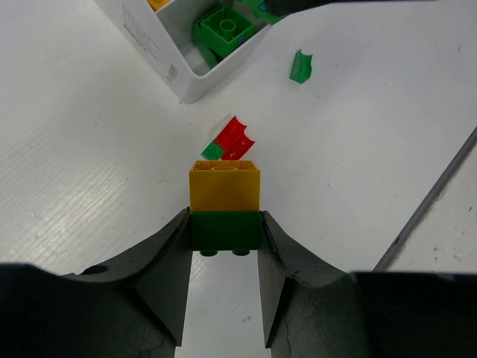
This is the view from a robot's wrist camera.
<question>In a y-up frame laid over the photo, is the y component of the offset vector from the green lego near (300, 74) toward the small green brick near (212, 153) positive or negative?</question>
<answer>Negative</answer>
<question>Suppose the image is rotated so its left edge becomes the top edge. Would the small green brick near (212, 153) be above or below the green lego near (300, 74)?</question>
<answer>Above</answer>
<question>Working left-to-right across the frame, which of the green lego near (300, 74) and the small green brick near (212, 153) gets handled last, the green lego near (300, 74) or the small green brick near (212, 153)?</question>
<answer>The green lego</answer>
